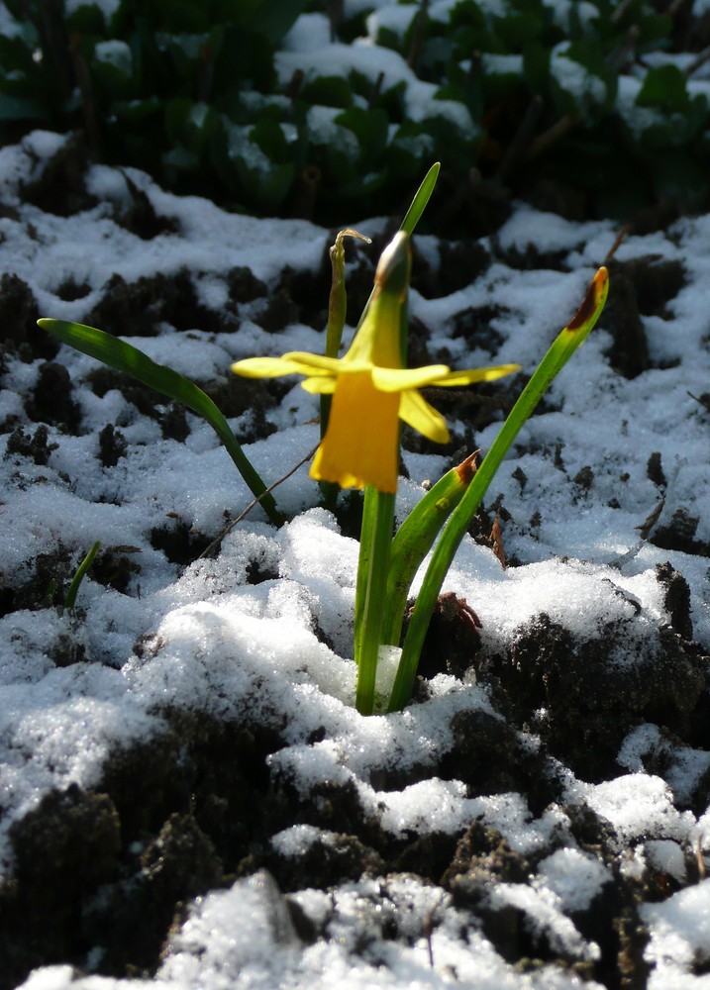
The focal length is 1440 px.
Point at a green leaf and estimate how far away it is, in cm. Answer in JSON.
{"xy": [162, 385], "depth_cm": 39.4}
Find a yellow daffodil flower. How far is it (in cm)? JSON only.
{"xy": [370, 387], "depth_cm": 30.1}
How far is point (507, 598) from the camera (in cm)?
40.2
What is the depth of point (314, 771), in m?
0.339
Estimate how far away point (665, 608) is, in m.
0.399
